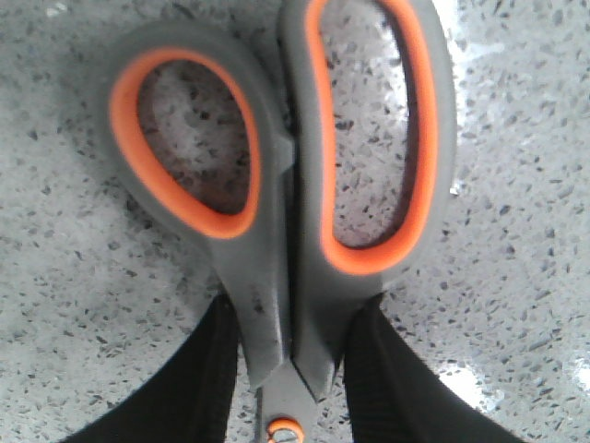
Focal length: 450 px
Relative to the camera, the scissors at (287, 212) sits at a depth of 0.103 meters.
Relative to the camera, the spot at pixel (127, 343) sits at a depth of 0.129 meters.
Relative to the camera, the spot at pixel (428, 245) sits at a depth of 0.110 meters.
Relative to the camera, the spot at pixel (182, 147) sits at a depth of 0.109 meters.
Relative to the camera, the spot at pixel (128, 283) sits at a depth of 0.122 meters.
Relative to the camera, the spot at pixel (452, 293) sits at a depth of 0.119 meters.
